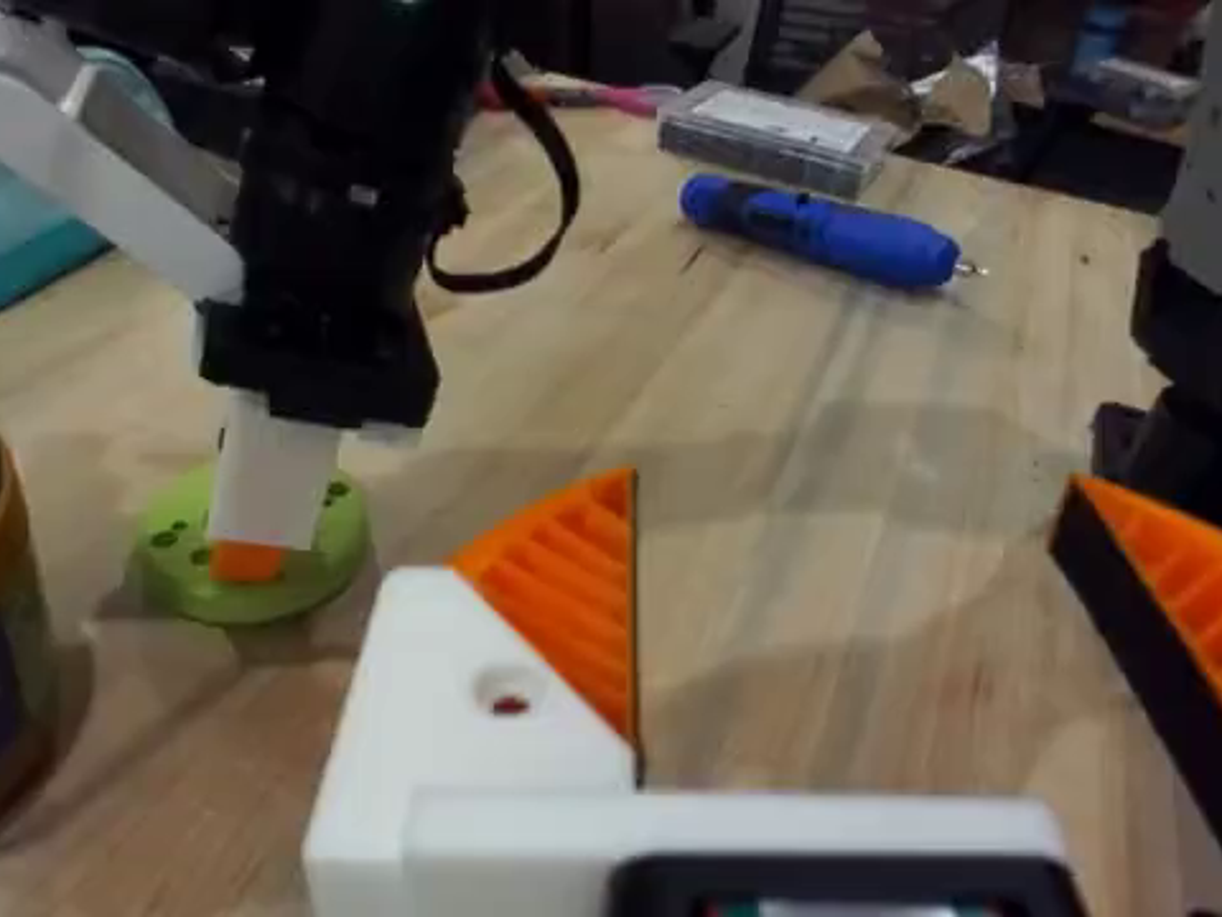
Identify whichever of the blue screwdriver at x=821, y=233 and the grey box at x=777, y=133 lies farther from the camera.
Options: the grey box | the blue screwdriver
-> the grey box
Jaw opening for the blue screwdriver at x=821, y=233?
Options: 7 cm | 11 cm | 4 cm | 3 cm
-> 4 cm
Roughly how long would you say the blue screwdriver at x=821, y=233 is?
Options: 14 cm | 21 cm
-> 21 cm
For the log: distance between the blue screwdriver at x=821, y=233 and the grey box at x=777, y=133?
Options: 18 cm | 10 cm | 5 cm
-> 18 cm
